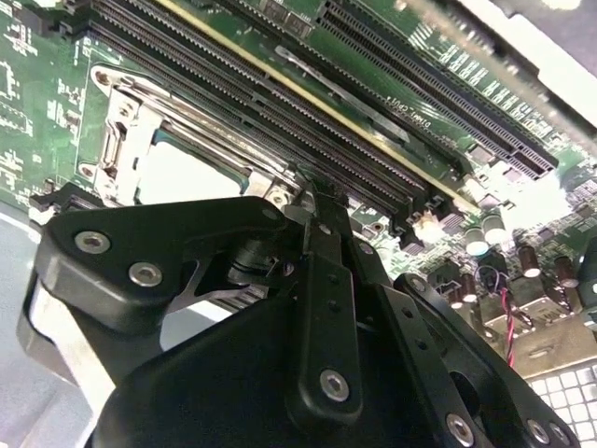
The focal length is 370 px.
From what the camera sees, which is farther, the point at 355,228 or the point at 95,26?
the point at 355,228

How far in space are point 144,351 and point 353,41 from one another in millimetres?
94

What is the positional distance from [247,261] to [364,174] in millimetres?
61

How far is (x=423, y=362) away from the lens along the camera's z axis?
0.250 feet

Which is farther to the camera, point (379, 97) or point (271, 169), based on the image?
point (271, 169)

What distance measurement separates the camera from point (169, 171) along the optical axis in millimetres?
157

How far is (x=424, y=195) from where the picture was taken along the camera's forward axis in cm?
13.7

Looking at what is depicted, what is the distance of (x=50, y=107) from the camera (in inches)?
6.16

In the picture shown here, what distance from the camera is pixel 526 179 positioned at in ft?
0.439

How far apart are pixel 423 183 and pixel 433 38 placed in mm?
50

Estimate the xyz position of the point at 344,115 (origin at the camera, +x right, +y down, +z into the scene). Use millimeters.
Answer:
(16, -36, 123)

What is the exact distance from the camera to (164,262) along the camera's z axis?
0.246 feet

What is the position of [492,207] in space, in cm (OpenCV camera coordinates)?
(7.7, -0.6, 14.5)

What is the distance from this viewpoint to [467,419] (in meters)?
0.067

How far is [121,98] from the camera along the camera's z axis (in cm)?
13.9

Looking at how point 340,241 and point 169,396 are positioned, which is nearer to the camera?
point 169,396
